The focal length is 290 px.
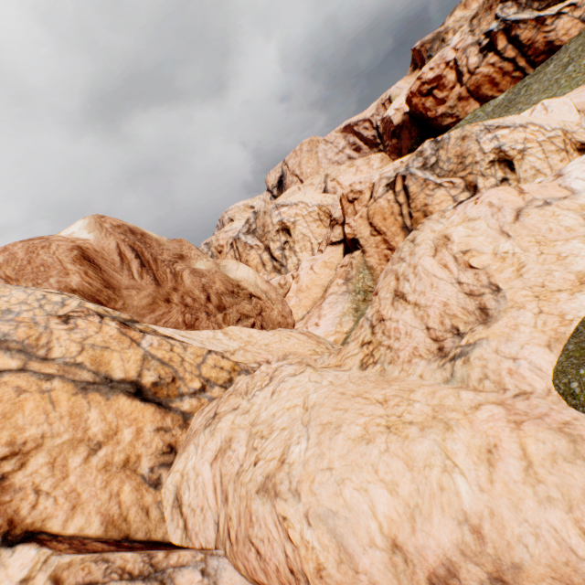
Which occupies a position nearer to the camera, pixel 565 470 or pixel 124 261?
pixel 565 470

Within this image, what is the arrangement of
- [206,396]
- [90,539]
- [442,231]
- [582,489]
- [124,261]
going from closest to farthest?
[582,489] → [90,539] → [442,231] → [206,396] → [124,261]

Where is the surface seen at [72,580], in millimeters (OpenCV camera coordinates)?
(-2754, 3613, 3664)

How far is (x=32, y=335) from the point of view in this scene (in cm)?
642

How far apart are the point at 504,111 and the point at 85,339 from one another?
5175 cm

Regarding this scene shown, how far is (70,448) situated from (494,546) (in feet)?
21.4

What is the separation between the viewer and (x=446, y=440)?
3.23 meters

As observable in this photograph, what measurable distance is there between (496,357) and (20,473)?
7.54 metres

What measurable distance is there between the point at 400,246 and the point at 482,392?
13.1ft

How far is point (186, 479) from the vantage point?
5.46m

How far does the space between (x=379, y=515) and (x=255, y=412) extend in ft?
10.3

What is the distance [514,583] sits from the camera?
2.58 m

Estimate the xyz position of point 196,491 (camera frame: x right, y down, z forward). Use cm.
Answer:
(-170, 354, 521)

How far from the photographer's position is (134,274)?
12.8 metres

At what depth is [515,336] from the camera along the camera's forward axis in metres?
4.20

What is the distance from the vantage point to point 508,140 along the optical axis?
17.6 meters

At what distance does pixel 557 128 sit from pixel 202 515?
25089mm

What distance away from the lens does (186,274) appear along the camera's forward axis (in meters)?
15.1

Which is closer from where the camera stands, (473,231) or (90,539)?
(90,539)

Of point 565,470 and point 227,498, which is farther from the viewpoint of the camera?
point 227,498

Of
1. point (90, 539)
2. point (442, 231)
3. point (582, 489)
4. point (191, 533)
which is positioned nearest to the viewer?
point (582, 489)

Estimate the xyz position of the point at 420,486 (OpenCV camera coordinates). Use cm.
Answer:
(135, 204, 307)

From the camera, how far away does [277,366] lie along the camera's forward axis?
21.0ft
